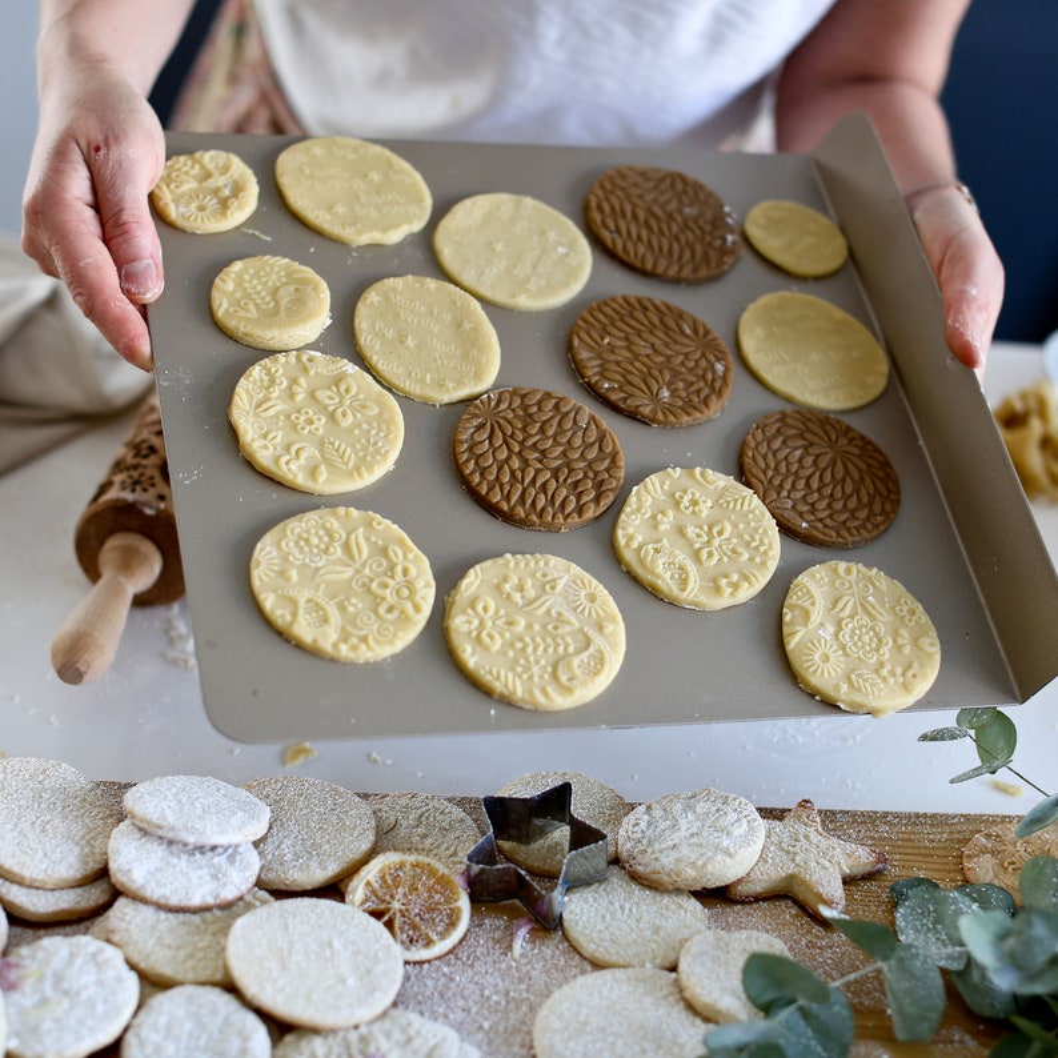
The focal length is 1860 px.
| the wooden rolling pin at (121, 552) → point (868, 48) length | 52 centimeters |
| estimated depth of the wooden rolling pin at (121, 552) | 88 centimeters |
| the metal cookie cutter at (529, 830) ↔ the star shaped cookie at (805, 862) distance | 12 centimeters |
| which nearer point (953, 251) or the round shortbread cookie at (540, 622) | The round shortbread cookie at (540, 622) |
| depth reading for the metal cookie cutter at (529, 830) | 78 centimeters |
| the star shaped cookie at (805, 862) range from camera | 79 centimeters |
| range the round cookie dough at (343, 584) to the baked cookie at (652, 360) | 20 centimeters |
